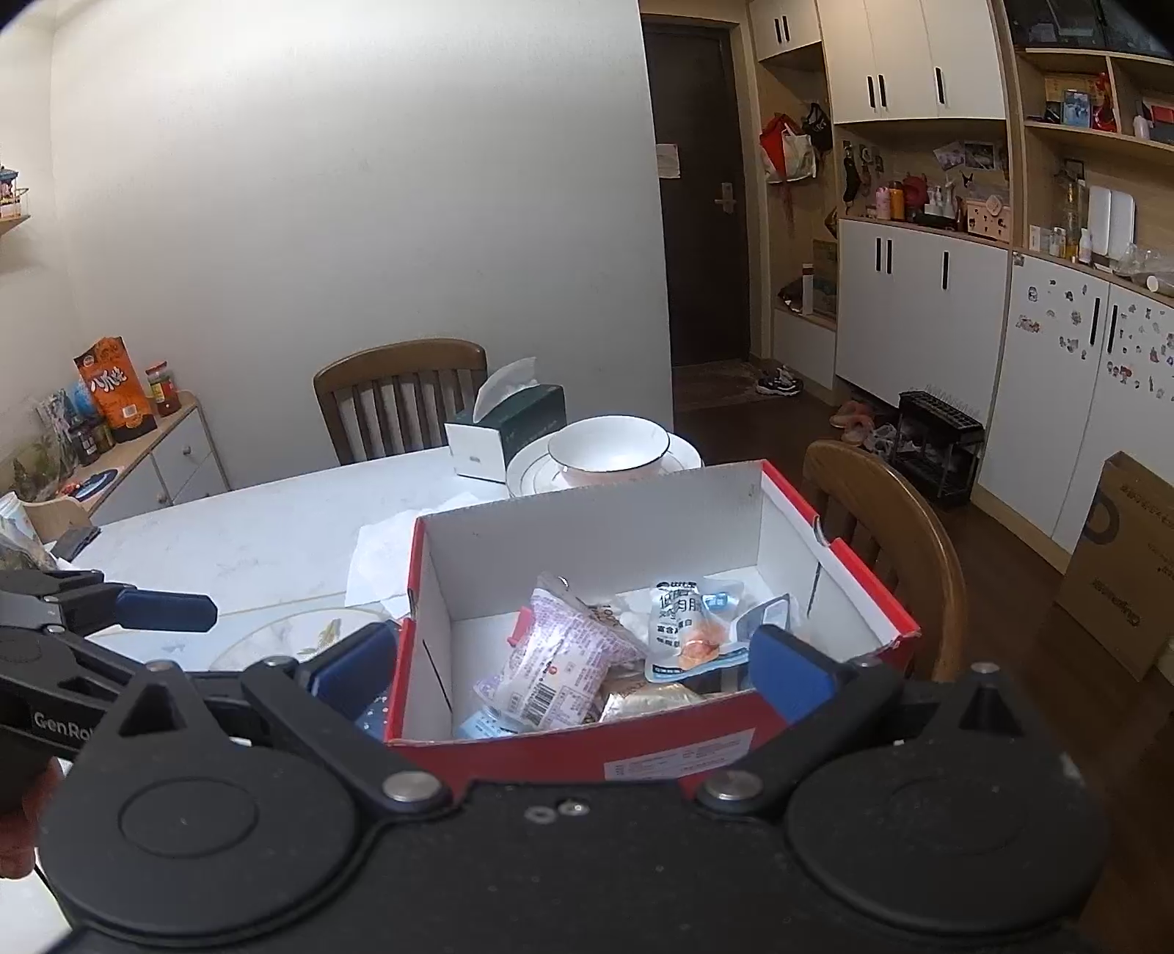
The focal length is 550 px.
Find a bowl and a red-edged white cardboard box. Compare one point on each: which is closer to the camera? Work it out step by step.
Bowl: pixel (596, 448), depth ≈ 55.1 cm
Red-edged white cardboard box: pixel (735, 521), depth ≈ 44.1 cm
Depths: 44.1 < 55.1
Closer to the camera: red-edged white cardboard box
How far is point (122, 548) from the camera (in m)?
0.614
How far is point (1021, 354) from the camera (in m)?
1.318
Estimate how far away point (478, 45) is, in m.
0.935
